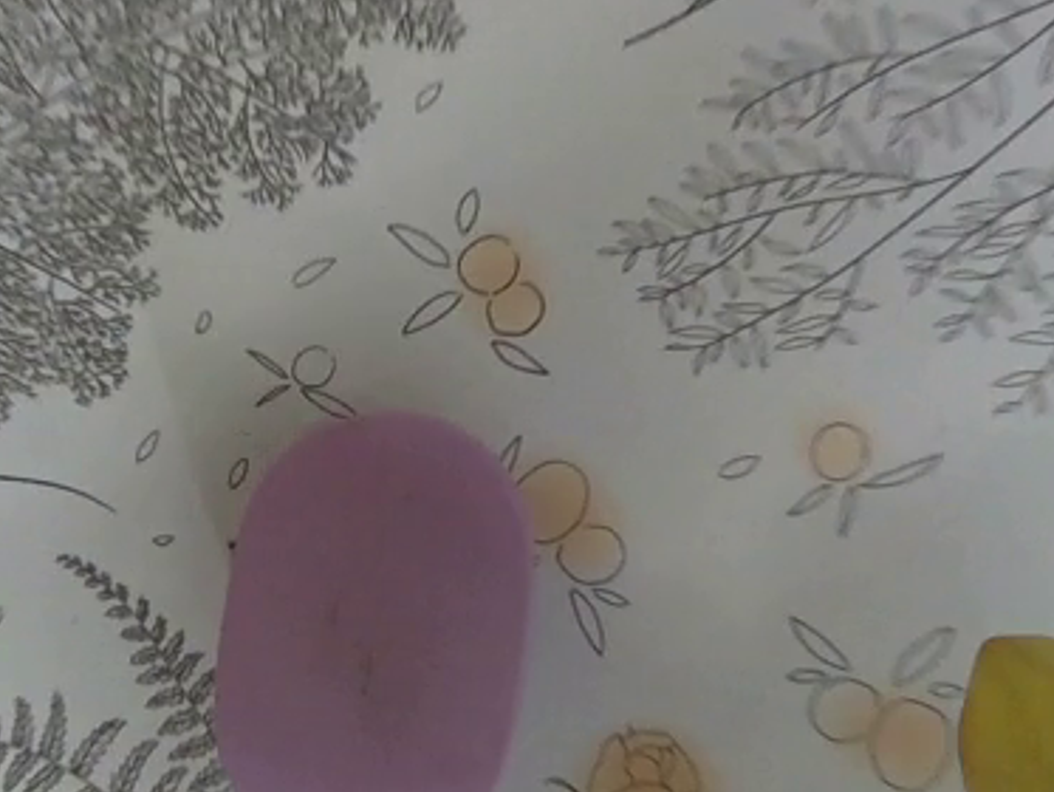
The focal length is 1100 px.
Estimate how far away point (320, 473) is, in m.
0.146
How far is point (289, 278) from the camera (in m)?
0.176
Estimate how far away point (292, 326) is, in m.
0.175
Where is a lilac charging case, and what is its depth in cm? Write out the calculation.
Pixel: (374, 632)
Opposite edges: (225, 622), (520, 658)
Apparent size = sqrt((520 - 225)^2 + (658 - 622)^2) = 297 px
Actual size ≈ 3.9 cm
Distance from the camera = focal length * actual size / apparent size = 1100 * 3.9 / 297 = 14.4 cm
